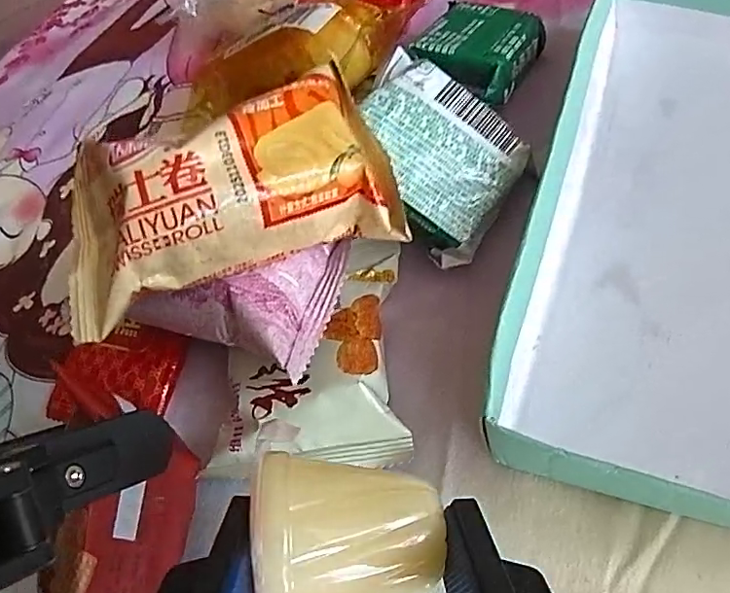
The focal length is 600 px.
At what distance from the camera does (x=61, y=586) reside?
0.129m

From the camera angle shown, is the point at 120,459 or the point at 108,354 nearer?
the point at 120,459

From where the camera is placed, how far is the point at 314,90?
162 millimetres

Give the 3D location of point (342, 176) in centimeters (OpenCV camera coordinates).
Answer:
(-0.6, -3.2, 15.5)

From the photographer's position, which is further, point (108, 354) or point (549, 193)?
point (108, 354)

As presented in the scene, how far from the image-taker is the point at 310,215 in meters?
0.158

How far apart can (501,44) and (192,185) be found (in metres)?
0.146

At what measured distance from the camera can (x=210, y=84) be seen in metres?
0.251

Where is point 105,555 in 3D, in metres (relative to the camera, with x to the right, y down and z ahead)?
(-0.068, 0.066, 0.135)

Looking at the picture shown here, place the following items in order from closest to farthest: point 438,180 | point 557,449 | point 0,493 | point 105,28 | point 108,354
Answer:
point 0,493
point 557,449
point 438,180
point 108,354
point 105,28

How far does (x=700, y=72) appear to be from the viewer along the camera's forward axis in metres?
0.222

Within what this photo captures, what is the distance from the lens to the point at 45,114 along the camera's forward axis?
13.25 inches

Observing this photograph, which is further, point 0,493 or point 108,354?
point 108,354

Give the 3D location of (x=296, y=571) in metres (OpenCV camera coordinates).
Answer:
(-0.011, 0.046, 0.092)

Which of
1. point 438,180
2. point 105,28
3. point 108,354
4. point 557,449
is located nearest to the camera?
point 557,449

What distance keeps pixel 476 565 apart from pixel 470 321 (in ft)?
0.352

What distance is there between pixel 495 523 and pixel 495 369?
44 millimetres

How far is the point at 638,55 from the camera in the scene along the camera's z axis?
23.6cm

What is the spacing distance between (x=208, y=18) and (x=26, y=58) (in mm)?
229

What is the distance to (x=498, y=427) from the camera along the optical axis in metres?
0.135

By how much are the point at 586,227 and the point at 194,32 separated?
27.8 cm

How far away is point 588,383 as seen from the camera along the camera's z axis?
0.164 meters

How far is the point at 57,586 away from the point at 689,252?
21.5 centimetres
